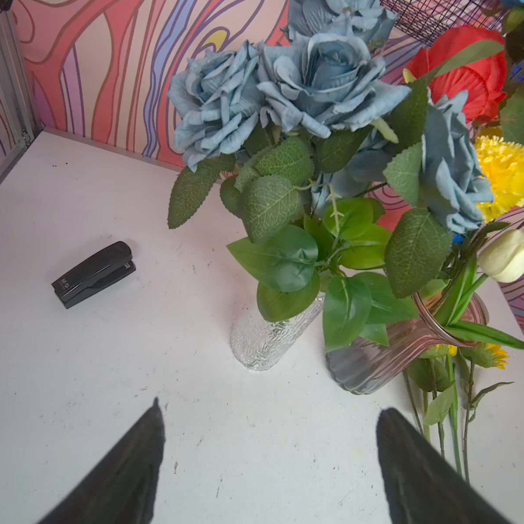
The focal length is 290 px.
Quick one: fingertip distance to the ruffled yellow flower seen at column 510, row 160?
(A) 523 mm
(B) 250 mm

B

